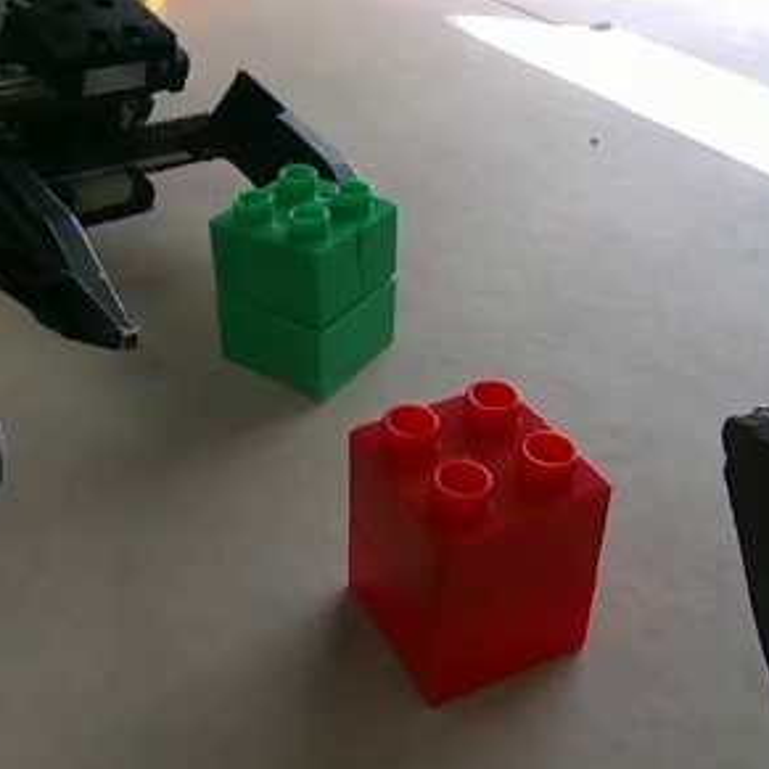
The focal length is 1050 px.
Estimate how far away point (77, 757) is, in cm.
16.7
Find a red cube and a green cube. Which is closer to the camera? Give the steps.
Red cube: at (479, 506), depth ≈ 15.5 cm
Green cube: at (302, 247), depth ≈ 22.2 cm
Compare the depths: 15.5 < 22.2
Answer: red cube
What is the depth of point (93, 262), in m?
0.234
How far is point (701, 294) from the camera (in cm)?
26.9
